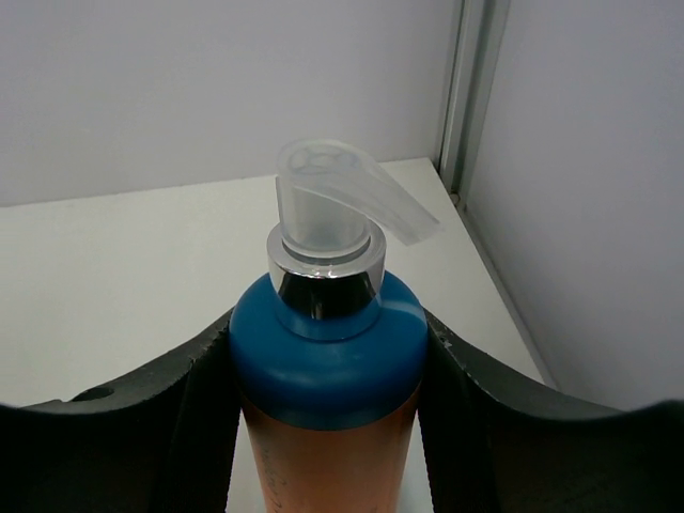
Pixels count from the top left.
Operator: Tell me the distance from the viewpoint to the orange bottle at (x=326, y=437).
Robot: It's about 0.103 m away.
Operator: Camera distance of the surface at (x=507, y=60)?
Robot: It's about 0.304 m away.
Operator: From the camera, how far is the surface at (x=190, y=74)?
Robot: About 0.324 m.
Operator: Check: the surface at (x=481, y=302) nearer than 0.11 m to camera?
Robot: no
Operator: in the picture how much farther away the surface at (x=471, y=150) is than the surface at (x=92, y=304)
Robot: 0.079 m behind.
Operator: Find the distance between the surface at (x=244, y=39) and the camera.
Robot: Depth: 0.311 m.
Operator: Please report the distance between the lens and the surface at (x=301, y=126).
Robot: The surface at (x=301, y=126) sits about 0.367 m away.
